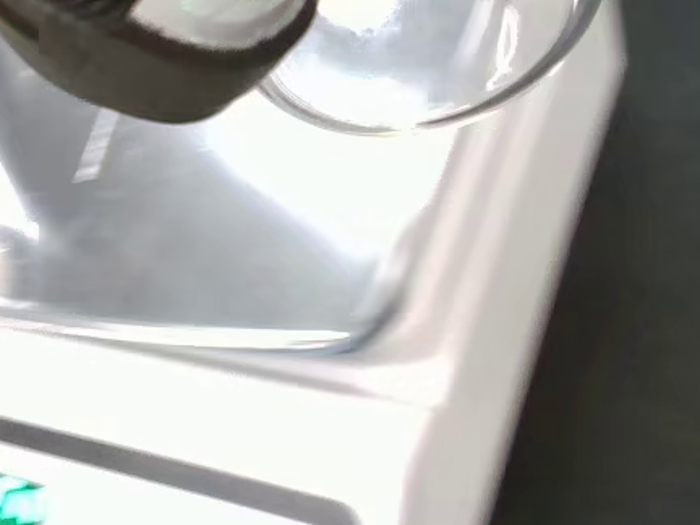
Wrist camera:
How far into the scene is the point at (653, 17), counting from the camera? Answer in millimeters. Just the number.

320

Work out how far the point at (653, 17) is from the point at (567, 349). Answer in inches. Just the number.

5.1

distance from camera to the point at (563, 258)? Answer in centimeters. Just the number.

26.8

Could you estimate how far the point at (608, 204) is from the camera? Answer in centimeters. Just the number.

27.6

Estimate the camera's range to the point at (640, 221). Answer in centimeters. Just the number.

27.0

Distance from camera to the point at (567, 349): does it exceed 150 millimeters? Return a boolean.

true

